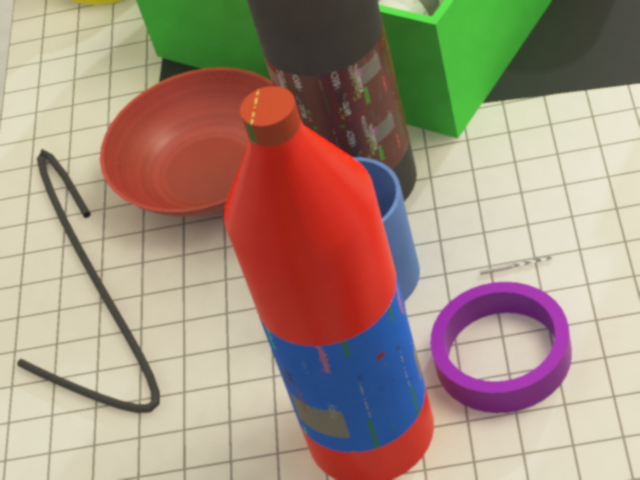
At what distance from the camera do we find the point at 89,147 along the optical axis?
4.294 feet

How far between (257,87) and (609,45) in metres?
0.287

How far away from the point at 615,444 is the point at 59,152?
0.548 meters

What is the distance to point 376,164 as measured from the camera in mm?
1103

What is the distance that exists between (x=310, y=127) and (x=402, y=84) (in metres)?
0.124

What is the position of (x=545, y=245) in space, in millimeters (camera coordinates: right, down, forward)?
(165, 4, 1138)

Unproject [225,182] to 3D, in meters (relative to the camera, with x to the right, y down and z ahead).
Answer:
(-0.075, -0.046, 1.242)

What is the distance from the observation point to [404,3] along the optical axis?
1.273 metres

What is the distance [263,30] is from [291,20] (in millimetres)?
32

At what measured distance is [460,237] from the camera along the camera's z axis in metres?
1.160

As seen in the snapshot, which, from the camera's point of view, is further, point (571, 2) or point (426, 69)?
point (571, 2)

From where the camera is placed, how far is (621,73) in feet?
4.060

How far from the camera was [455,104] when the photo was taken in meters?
1.206

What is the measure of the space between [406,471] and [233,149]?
348 millimetres

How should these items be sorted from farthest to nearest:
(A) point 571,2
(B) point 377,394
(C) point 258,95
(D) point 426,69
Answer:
(A) point 571,2 > (D) point 426,69 > (B) point 377,394 > (C) point 258,95

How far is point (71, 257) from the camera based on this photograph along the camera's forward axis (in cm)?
122.9

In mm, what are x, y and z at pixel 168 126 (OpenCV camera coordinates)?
(-125, -94, 1285)

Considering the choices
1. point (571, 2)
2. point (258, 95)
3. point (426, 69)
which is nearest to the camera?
point (258, 95)

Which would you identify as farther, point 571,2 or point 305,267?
point 571,2

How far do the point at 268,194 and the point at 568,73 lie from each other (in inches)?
18.54

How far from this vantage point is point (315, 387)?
95.6cm

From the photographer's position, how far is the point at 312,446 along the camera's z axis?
3.379ft
